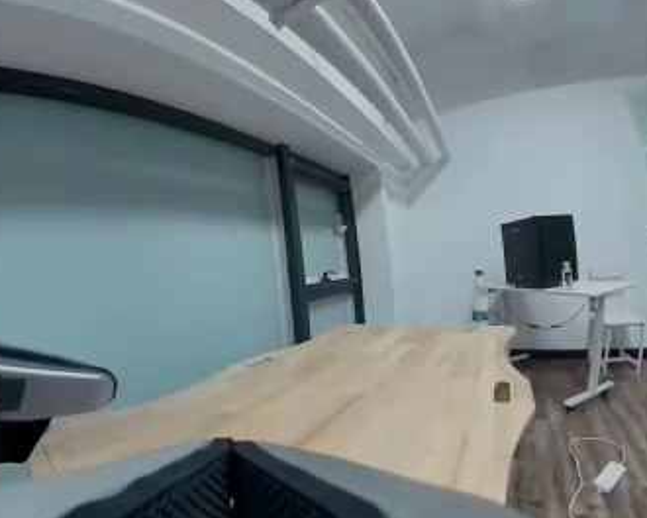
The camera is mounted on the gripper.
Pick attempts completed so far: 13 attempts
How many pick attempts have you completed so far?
I have completed 13 pick attempts so far.
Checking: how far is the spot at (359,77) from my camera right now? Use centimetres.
163 cm
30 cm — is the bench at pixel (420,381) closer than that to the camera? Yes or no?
No
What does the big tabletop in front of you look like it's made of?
It looks like it's made of light-coloured wood.
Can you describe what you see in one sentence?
I see a room with a light wooden tabletop in front of me, large frosted window panes with dark frames on the left, and a white table holding a black box against the far wall.
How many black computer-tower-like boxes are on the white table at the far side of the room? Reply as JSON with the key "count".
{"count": 1}
